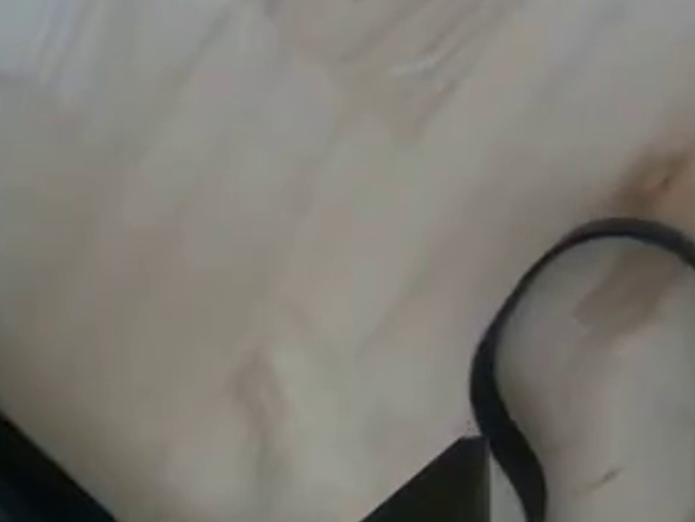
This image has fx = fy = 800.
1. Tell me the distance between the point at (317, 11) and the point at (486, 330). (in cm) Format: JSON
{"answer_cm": 7.7}
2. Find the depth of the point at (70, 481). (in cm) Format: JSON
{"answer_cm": 23.7}
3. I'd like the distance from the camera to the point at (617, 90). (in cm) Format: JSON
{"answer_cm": 15.3}
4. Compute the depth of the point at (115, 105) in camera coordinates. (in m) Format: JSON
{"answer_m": 0.208}
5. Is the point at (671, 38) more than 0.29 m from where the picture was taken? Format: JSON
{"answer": false}
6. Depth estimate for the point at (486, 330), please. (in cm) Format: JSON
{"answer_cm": 17.9}
